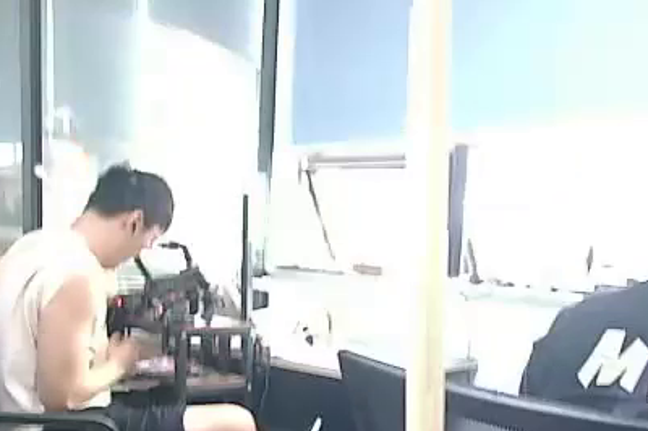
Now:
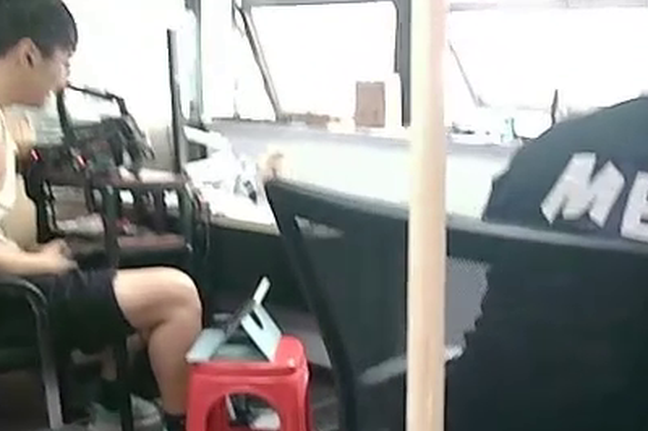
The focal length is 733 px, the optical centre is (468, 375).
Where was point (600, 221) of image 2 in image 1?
[629, 389]
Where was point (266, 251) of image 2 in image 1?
[318, 391]
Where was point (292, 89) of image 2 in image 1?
[347, 242]
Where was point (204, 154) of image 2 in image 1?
[267, 301]
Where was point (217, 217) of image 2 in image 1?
[276, 360]
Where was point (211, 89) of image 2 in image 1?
[274, 241]
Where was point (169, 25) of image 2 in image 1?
[245, 190]
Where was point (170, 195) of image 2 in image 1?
[235, 338]
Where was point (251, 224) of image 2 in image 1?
[307, 366]
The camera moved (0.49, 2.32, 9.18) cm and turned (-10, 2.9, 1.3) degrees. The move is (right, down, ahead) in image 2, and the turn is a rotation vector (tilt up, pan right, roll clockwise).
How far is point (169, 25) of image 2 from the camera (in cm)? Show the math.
Same point in image 1: (245, 190)
Lens distortion: small
Corrected for the turn = (245, 190) rotated by (10, -2.9, -1.3) degrees = (182, 47)
Shift in y = 47 - 25 = 22 px
Pixels from centre = 47 - 375 = -328 px
Depth = (focal length * move down - pixels from centre * move ahead) / shift = (733 * 2.32 - (-328) * 9.18) / 22 = (1700.56 - (-3011.04)) / 22 = 4711.6 / 22 = 214.2 cm
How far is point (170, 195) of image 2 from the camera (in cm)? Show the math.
Same point in image 1: (235, 338)
Lens distortion: small
Corrected for the turn = (235, 338) rotated by (10, -2.9, -1.3) degrees = (185, 211)
Shift in y = 211 - 195 = 16 px
Pixels from centre = 211 - 375 = -164 px
Depth = (focal length * move down - pixels from centre * move ahead) / shift = (733 * 2.32 - (-164) * 9.18) / 16 = (1700.56 - (-1505.52)) / 16 = 3206.08 / 16 = 200.4 cm
